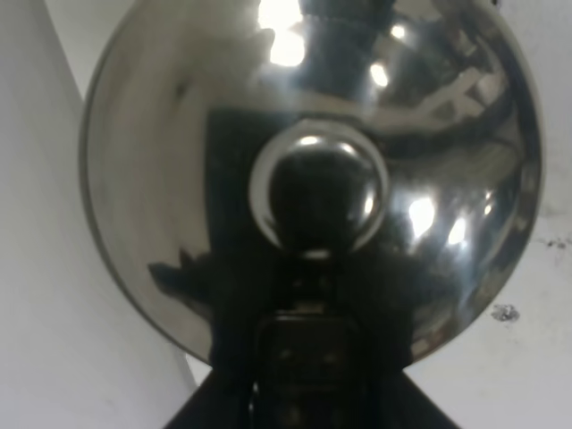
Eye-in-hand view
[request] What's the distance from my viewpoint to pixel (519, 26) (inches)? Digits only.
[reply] 7.1
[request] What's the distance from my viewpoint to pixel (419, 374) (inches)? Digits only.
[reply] 11.8
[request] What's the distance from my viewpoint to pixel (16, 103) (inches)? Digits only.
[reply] 12.2
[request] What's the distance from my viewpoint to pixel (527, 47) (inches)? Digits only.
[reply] 7.2
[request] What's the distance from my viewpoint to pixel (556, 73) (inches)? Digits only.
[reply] 7.3
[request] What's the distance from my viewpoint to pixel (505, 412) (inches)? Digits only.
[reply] 11.6
